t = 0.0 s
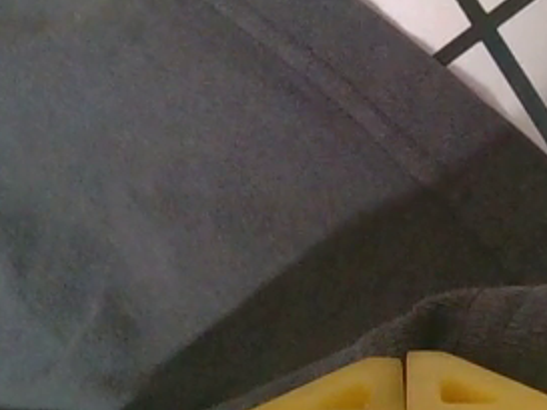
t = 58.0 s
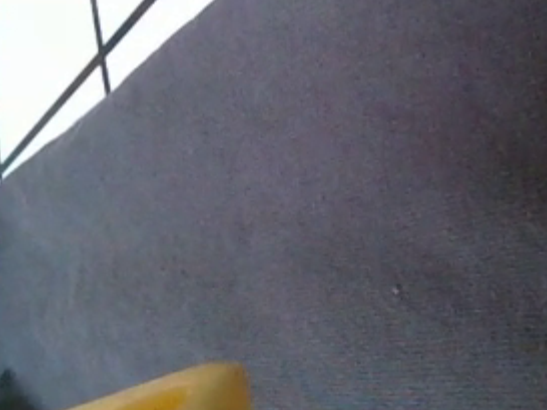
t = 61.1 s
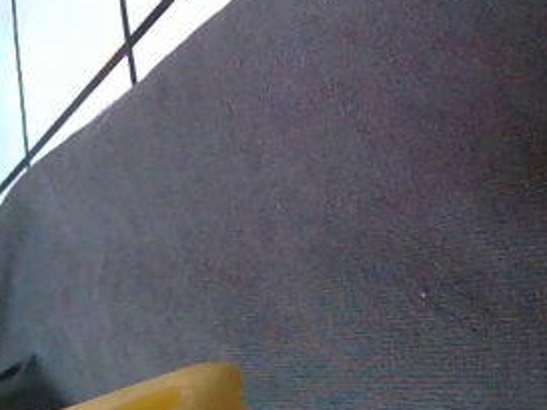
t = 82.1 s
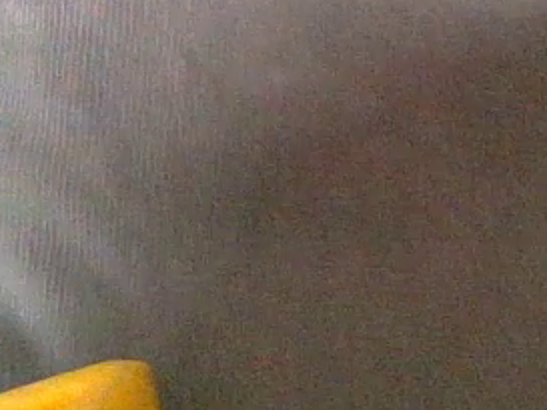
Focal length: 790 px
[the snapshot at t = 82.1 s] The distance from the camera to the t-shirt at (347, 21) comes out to 11.7 centimeters.
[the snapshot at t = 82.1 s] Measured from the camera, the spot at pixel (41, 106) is 13.4 centimeters away.
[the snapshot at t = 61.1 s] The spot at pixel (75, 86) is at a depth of 27.4 centimeters.
